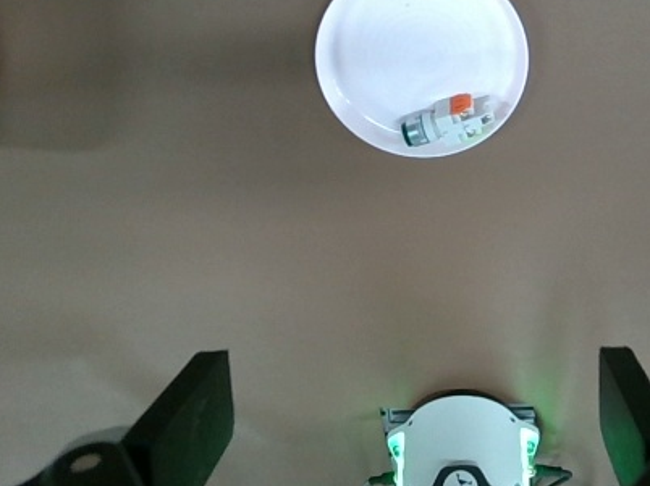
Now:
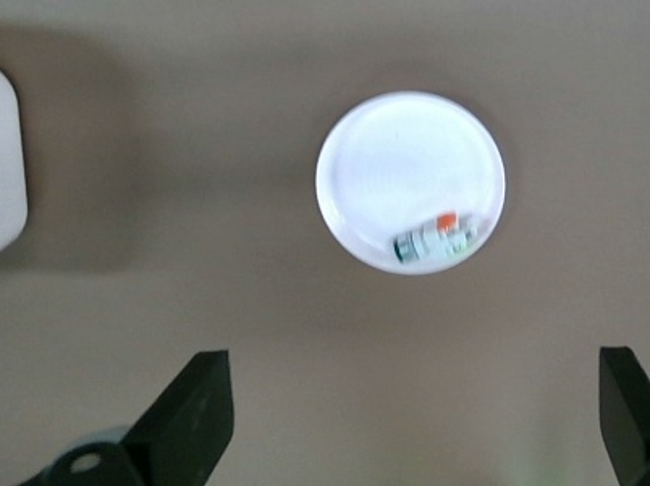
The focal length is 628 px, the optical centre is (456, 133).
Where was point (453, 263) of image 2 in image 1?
[465, 148]
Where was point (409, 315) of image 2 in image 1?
[415, 199]
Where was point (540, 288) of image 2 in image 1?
[556, 175]
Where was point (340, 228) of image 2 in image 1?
[343, 108]
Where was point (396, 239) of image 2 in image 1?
[405, 122]
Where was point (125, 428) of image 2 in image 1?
[119, 301]
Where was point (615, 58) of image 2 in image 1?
out of view
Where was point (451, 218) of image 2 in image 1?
[466, 101]
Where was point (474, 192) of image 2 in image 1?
[492, 73]
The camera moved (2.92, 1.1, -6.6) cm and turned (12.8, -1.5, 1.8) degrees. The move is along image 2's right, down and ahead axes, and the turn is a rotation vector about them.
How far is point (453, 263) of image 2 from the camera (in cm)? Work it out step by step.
Match in image 1: (465, 148)
Lens distortion: small
Without the rotation = (465, 148) rotated by (-12.8, 1.5, -1.8) degrees = (485, 291)
Shift in x = 485 - 453 = 32 px
Pixels from centre = 485 - 456 = 29 px
Depth = (focal length * move right - pixels from centre * move ahead) / shift = (628 * 2.92 - 29 * (-6.6)) / 32 = (1833.76 - (-191.4)) / 32 = 2025.16 / 32 = 63.3 cm
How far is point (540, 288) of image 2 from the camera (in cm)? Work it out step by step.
Match in image 1: (556, 175)
Lens distortion: small
Without the rotation = (556, 175) rotated by (-12.8, 1.5, -1.8) degrees = (581, 317)
Shift in x = 581 - 540 = 41 px
Pixels from centre = 581 - 456 = 125 px
Depth = (focal length * move right - pixels from centre * move ahead) / shift = (628 * 2.92 - 125 * (-6.6)) / 41 = (1833.76 - (-825)) / 41 = 2658.76 / 41 = 64.8 cm
